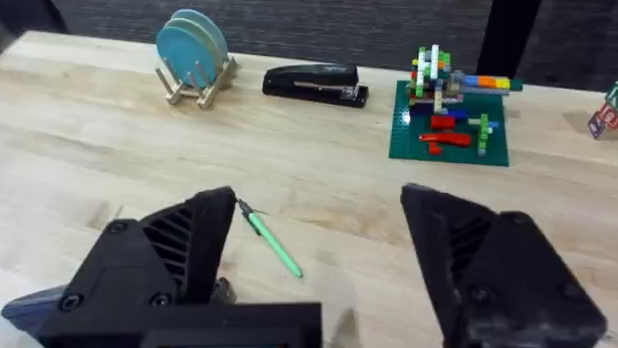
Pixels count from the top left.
Prompt: Along the viewing direction, how far away is the coloured toy-brick model at column 452, row 113 in metres? Roughly is fine. Answer in a sentence.
Response: The camera is 0.5 m from the coloured toy-brick model at column 452, row 113.

Prompt: Seen from the camera, which is farther off, the black stapler at column 317, row 83 or point column 246, row 263? Answer in a sentence.
Response: I'd go with the black stapler at column 317, row 83.

Prompt: Estimate how far from the lens the light wood-plank desk at column 112, row 143 is. Measure in metres. Roughly is fine. Answer in a sentence.
Response: It's about 0.6 m away.

Prompt: Camera-wise, point column 265, row 43 or point column 390, row 118, which is closer? Tell me briefly.
Response: Point column 390, row 118, by the look of it.

Prompt: Depth check: which is nearer the camera, point column 371, row 63 or point column 574, row 70? Tell me briefly.
Response: point column 574, row 70

Prompt: Find out if point column 246, row 48 is farther than 6 m from the camera
Response: No.

